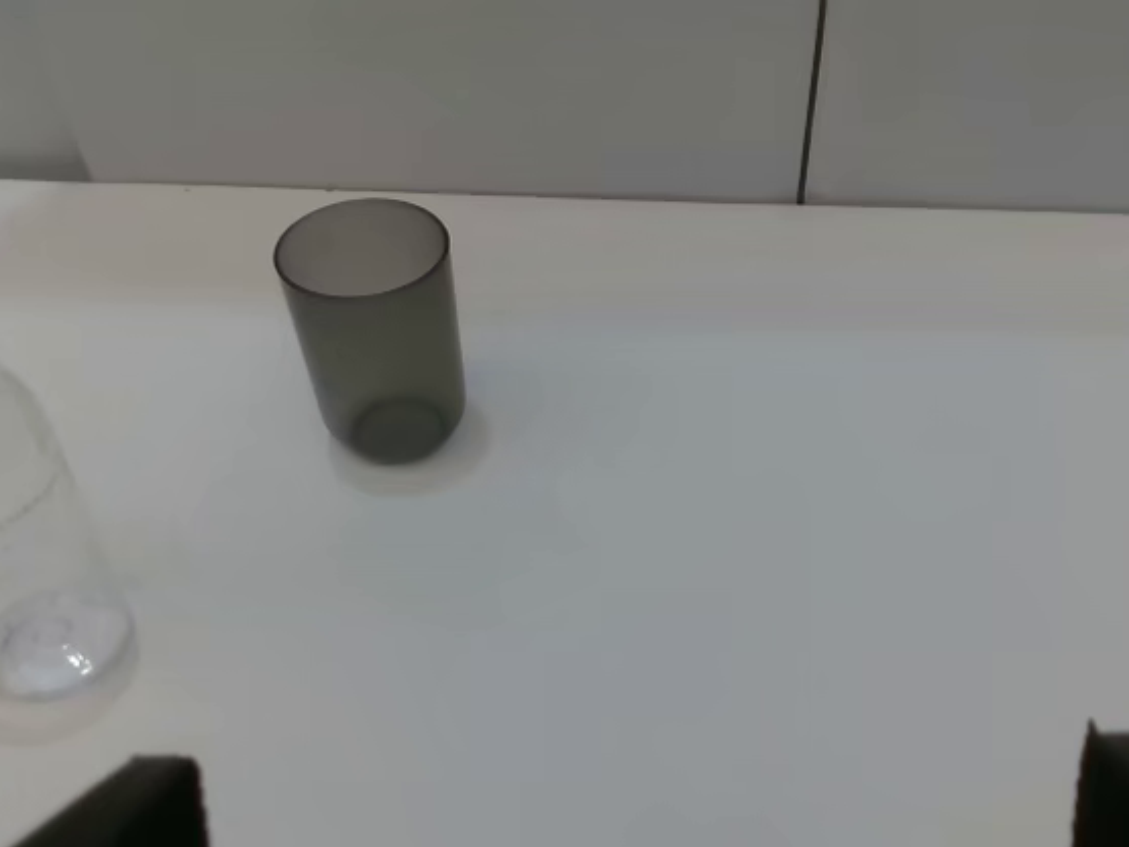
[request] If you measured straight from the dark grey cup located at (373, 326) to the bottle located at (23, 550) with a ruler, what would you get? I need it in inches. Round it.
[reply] Approximately 6 inches.
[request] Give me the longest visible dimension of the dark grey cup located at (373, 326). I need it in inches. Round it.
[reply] 4 inches or so.
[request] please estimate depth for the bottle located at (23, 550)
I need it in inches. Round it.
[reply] Depth: 16 inches.
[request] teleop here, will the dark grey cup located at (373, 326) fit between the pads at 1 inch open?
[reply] no
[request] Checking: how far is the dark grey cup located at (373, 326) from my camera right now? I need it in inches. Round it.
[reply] Roughly 18 inches from the viewpoint.
